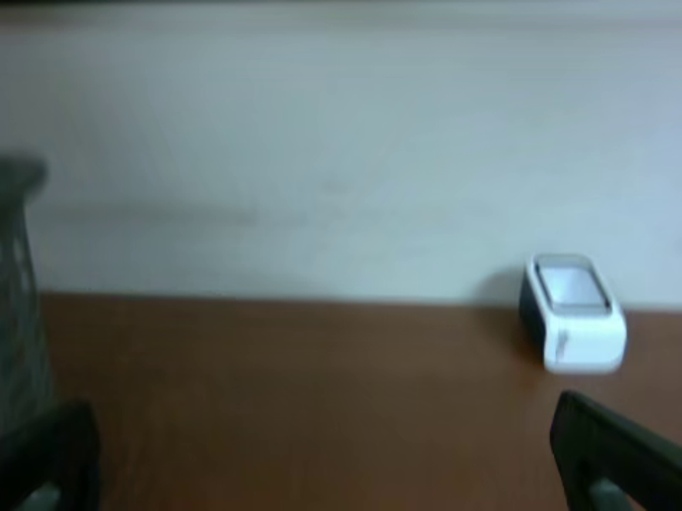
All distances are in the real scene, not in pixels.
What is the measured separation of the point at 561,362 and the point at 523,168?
0.768 ft

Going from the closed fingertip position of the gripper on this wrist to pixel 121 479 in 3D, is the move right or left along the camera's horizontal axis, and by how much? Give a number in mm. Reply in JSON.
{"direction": "left", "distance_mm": 193}

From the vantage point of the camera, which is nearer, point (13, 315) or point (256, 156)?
point (13, 315)

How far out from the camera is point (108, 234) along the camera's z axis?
63.4 centimetres

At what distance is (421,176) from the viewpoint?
1.894ft

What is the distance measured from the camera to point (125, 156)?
57.9cm

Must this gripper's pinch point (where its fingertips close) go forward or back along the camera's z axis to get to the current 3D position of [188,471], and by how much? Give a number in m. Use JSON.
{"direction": "forward", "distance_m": 0.317}

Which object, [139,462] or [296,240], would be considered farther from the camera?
[296,240]

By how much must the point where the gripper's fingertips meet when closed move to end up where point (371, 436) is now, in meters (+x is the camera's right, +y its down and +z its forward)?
(0.033, 0.143, 0.355)

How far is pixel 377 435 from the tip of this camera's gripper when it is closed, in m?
0.386

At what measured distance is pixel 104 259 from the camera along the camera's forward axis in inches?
25.72

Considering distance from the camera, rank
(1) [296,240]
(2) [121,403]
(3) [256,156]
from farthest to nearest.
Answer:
1. (1) [296,240]
2. (3) [256,156]
3. (2) [121,403]

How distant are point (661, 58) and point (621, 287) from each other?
29.3 centimetres

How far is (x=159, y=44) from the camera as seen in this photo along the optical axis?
1.685 ft

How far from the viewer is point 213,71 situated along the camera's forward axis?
0.526 meters

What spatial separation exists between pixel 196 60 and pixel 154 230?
236mm

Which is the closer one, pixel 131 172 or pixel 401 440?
pixel 401 440

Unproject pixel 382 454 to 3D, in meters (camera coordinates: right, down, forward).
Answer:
(0.039, 0.187, 0.432)

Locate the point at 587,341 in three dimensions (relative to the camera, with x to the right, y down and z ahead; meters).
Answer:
(0.276, 0.097, 0.522)

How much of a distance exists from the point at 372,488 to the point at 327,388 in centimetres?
13.0

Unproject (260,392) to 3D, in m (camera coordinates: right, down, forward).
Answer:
(-0.088, 0.150, 0.501)

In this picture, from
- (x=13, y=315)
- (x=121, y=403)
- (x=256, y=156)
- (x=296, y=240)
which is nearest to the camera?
(x=13, y=315)

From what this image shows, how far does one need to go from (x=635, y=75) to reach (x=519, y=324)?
0.318 m

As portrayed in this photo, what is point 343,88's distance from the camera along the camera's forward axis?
1.737 ft

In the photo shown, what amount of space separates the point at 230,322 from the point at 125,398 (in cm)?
16.2

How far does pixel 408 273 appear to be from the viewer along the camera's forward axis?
64.5 cm

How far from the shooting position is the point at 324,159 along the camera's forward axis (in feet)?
1.876
